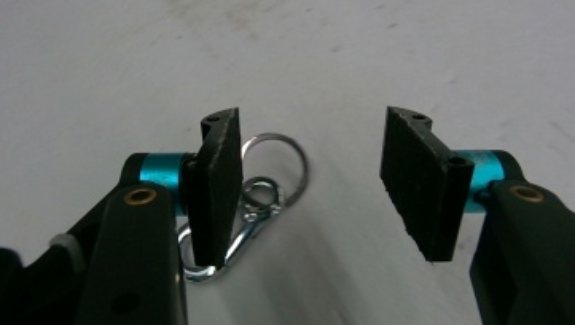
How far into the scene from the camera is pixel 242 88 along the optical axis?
159mm

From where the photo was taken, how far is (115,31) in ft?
0.599

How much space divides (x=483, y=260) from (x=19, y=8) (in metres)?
0.258

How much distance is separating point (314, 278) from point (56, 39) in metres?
0.182

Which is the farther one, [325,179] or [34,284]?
[325,179]

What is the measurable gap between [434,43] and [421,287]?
0.370 feet

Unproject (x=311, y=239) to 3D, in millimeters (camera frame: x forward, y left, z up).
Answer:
(126, -9, -28)

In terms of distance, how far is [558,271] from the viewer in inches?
2.24

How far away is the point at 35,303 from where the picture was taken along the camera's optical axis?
6.1cm

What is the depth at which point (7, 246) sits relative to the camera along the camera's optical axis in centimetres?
13.2

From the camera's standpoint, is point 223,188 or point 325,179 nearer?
point 223,188

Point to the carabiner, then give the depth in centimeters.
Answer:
[257,203], 13.2 centimeters

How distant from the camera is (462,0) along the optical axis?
177 millimetres

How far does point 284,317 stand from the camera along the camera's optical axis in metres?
0.115

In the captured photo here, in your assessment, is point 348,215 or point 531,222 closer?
point 531,222

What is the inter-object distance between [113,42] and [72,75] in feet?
0.089

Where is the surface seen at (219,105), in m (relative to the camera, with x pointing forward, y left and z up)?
(0.155, 0.031, 0.025)

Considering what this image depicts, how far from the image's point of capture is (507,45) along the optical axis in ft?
0.532
